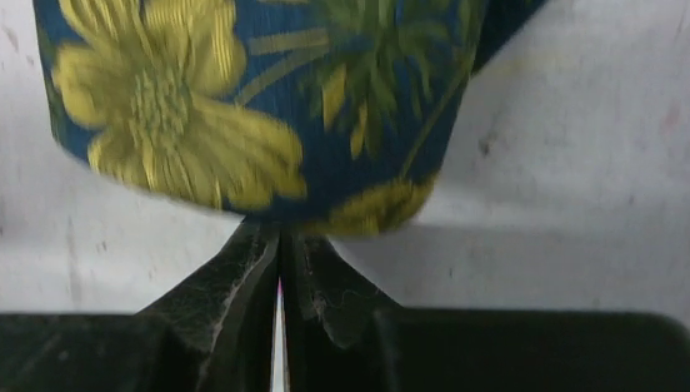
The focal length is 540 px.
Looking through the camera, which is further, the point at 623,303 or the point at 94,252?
the point at 94,252

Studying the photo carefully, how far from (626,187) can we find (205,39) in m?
0.097

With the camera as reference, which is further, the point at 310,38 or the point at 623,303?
the point at 623,303

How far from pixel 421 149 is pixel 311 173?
0.060 ft

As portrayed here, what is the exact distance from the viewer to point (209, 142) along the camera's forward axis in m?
0.084

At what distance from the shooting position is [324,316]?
0.078m

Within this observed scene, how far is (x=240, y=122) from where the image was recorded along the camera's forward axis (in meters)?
0.081

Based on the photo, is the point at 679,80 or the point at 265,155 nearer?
the point at 265,155

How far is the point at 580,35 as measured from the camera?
12.1cm

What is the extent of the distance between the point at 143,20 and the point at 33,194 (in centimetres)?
16.7

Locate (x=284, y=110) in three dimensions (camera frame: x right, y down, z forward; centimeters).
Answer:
(-0.9, -1.3, 8.0)

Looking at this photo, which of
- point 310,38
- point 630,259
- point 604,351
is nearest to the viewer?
point 604,351

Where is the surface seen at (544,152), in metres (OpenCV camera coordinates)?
(0.046, -0.010, 0.130)

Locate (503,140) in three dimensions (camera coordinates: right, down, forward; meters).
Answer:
(0.037, -0.013, 0.133)

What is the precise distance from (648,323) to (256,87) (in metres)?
0.059

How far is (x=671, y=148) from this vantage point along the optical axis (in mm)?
120

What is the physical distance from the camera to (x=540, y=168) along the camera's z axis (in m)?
0.131

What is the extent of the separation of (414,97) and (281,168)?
2.3 centimetres

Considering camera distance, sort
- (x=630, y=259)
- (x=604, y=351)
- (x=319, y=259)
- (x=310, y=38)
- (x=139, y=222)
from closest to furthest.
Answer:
(x=604, y=351), (x=310, y=38), (x=319, y=259), (x=630, y=259), (x=139, y=222)

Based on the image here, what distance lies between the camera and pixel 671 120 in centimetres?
11.8

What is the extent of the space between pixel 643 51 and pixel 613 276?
0.050m

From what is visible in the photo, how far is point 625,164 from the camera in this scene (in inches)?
4.88

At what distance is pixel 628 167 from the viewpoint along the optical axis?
12.4cm
